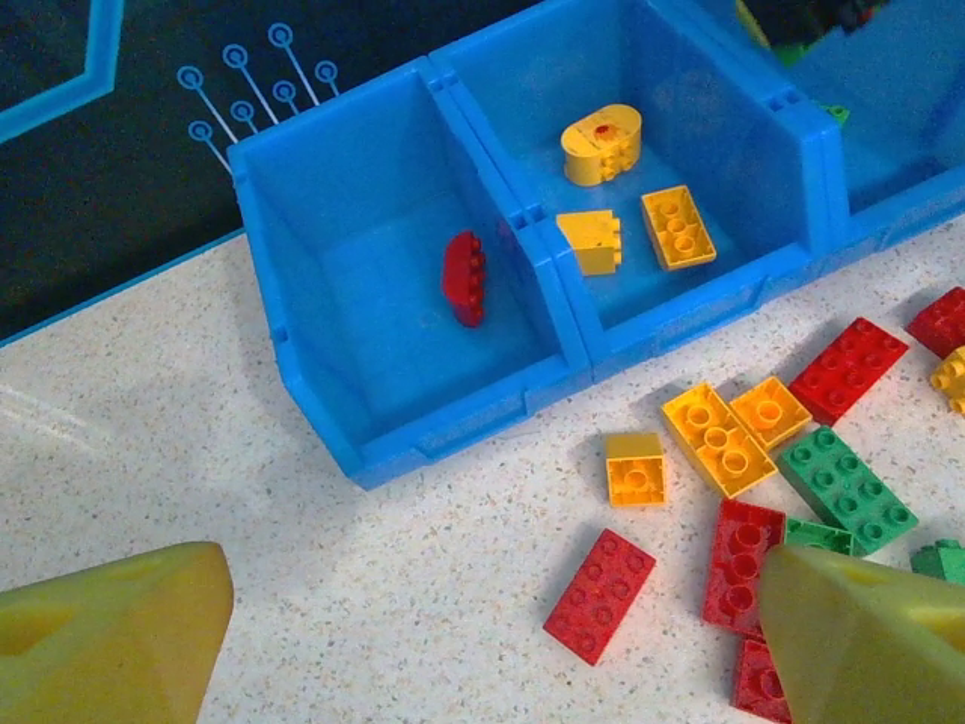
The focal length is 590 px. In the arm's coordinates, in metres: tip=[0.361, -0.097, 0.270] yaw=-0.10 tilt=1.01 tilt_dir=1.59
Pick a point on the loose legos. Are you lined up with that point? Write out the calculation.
Loose legos: at (724, 438)
Spot straight below the gripper: (579, 660)
Gap right in the image ~ 0.090 m
Gap up in the image ~ 0.113 m
Image right, in the arm's axes = (cos(yaw), sin(yaw)) = (cos(-0.10), sin(-0.10)) = (0.995, -0.100)
Image up, in the arm's axes = (-sin(yaw), cos(yaw)) = (0.100, 0.995)
Move = gap right * image right + gap up * image up = 0.090 * (0.995, -0.100) + 0.113 * (0.100, 0.995) = (0.101, 0.103) m
Goal = tip + move = (0.361, -0.097) + (0.101, 0.103) = (0.462, 0.006) m
Distance to move = sqrt(0.101**2 + 0.103**2) = 0.144 m
Lined up (within 0.02 m)? 0.144 >= 0.02, so no
